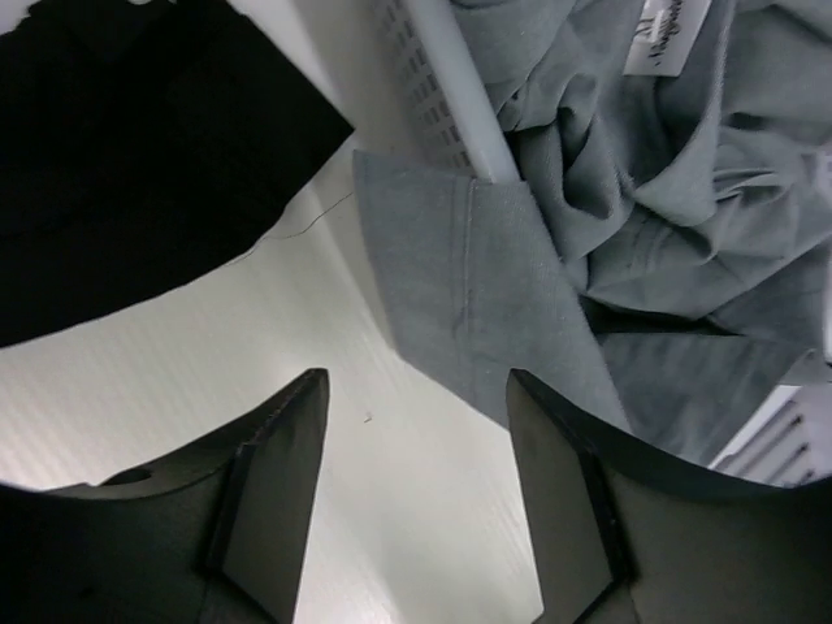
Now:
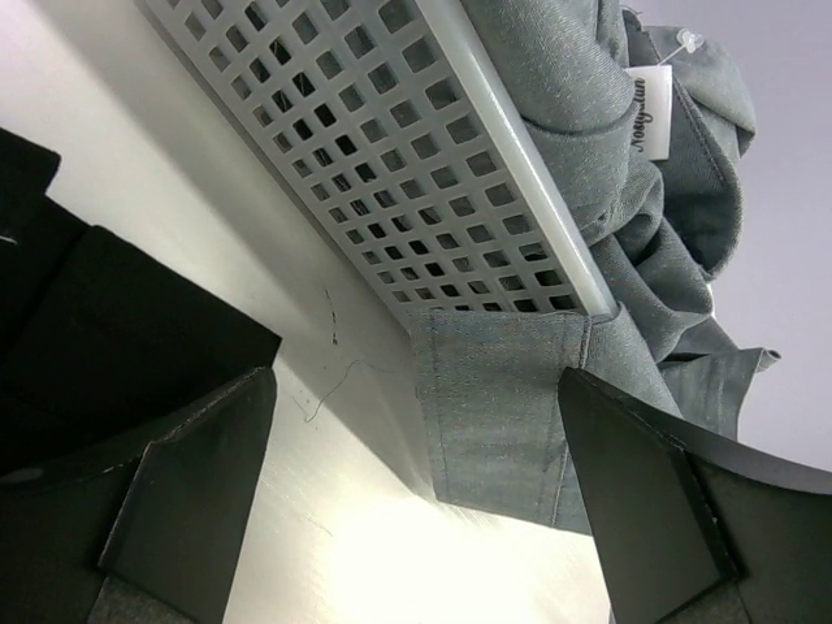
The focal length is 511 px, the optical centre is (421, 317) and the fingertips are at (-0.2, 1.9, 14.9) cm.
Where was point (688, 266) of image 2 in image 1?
[603, 169]
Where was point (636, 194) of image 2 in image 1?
[554, 84]
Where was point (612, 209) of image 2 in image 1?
[528, 92]
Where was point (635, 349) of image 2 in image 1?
[514, 223]
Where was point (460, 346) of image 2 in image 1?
[383, 188]
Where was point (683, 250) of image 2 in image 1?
[603, 152]
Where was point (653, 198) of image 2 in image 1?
[581, 94]
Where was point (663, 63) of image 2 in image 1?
out of view
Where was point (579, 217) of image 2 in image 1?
[495, 96]
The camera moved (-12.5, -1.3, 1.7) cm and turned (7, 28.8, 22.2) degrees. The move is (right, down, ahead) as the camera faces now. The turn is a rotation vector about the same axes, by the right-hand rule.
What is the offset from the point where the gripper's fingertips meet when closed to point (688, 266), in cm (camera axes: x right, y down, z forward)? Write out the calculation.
In image 1: (603, 169)
Lens distortion: small
With the camera's turn undone = (603, 169) rotated by (-7, -28.8, -22.2) degrees = (289, 231)
Parallax in x = 289 - 688 = -399 px
Pixels from centre = 289 - 421 = -132 px
Depth = (focal length · move right - pixels from centre · move ahead) / parallax = (511 · (-12.5) - (-132) · 1.7) / (-399) = (-6387.5 - (-224.4)) / (-399) = -6163.1 / (-399) = 15.4 cm
Right of the camera = (x - centre x) · depth / focal length = (688 - 421) · 15.4 / 511 = 8.0 cm
Down from the camera = (y - centre y) · depth / focal length = (266 - 317) · 15.4 / 511 = -1.5 cm
From the fingertips = (right, down, depth) - fingertips = (8.0, -1.5, 15.4) - (-0.2, 1.9, 14.9) = (8.2, -3.4, 0.5) cm
Between the fingers? no
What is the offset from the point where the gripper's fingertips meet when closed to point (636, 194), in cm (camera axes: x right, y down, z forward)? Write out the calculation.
In image 1: (554, 84)
Lens distortion: small
With the camera's turn undone = (554, 84) rotated by (-7, -28.8, -22.2) degrees = (211, 166)
Parallax in x = 211 - 636 = -425 px
Pixels from centre = 211 - 421 = -210 px
Depth = (focal length · move right - pixels from centre · move ahead) / parallax = (511 · (-12.5) - (-210) · 1.7) / (-425) = (-6387.5 - (-357)) / (-425) = -6030.5 / (-425) = 14.2 cm
Right of the camera = (x - centre x) · depth / focal length = (636 - 421) · 14.2 / 511 = 6.0 cm
Down from the camera = (y - centre y) · depth / focal length = (194 - 317) · 14.2 / 511 = -3.4 cm
From the fingertips = (right, down, depth) - fingertips = (6.0, -3.4, 14.2) - (-0.2, 1.9, 14.9) = (6.2, -5.3, -0.7) cm
Between the fingers? no
